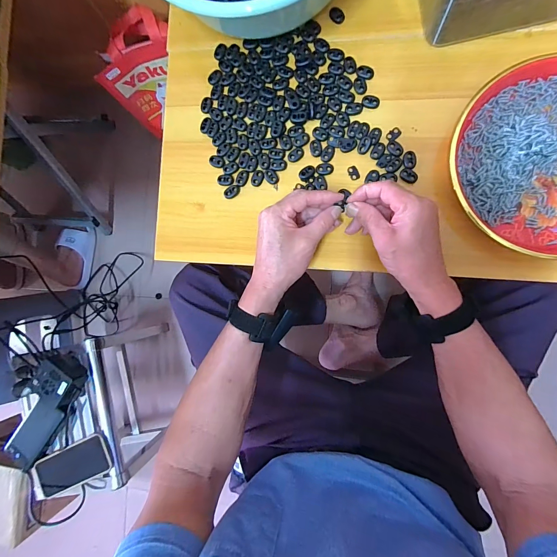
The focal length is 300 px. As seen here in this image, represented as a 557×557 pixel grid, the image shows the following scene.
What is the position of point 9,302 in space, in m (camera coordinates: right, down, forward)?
(-0.635, 0.056, 0.720)

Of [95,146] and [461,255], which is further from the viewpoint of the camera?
[95,146]

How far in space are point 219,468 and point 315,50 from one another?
512 millimetres

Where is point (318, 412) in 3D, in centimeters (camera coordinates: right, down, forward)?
(5.9, 19.9, 45.1)

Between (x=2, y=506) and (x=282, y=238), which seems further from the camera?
(x=2, y=506)

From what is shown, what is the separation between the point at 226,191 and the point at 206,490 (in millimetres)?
346

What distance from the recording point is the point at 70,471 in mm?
568

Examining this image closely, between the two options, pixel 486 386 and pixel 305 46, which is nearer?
pixel 486 386

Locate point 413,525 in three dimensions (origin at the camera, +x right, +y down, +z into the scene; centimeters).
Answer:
(13.4, 24.5, 30.2)

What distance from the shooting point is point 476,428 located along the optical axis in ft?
1.033

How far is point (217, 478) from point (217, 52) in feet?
1.709

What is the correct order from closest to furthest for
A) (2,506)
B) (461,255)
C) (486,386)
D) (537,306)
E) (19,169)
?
(486,386) → (461,255) → (537,306) → (2,506) → (19,169)

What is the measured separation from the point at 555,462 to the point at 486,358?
102mm

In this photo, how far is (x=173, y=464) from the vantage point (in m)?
0.312

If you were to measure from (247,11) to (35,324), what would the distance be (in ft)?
3.220

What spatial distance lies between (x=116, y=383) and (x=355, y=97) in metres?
0.895

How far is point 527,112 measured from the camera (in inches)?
13.69

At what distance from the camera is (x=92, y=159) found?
94.3 cm

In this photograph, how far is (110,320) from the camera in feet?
2.940

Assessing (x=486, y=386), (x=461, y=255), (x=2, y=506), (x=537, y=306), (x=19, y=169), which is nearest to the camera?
(x=486, y=386)

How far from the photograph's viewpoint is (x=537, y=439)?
286 millimetres

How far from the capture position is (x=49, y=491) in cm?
57.2

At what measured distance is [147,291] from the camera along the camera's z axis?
0.919 metres
